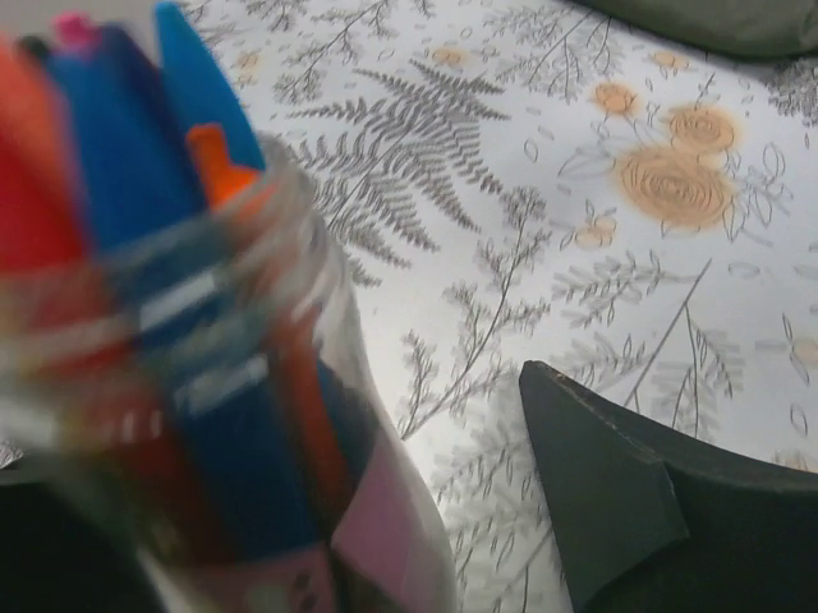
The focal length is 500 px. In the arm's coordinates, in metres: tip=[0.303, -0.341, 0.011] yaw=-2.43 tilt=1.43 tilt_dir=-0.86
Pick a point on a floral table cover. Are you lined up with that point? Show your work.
Floral table cover: at (571, 190)
Where the gripper would land if lowered vertically: (394, 371)
Error right in the picture ≈ 0.062 m
Error up in the picture ≈ 0.066 m
Picture right, in the arm's axes = (cos(yaw), sin(yaw)) = (cos(-2.43), sin(-2.43)) = (-0.757, -0.653)
Picture up, in the arm's axes = (-sin(yaw), cos(yaw)) = (0.653, -0.757)
Move = error right × picture right + error up × picture up = 0.062 × (-0.757, -0.653) + 0.066 × (0.653, -0.757) = (-0.004, -0.090) m
New position = tip + move = (0.303, -0.341) + (-0.004, -0.090) = (0.299, -0.431) m
Length of the move = √((-0.004)² + (-0.090)²) = 0.090 m
Lined up (within 0.02 m)? 0.090 ≥ 0.02, so no
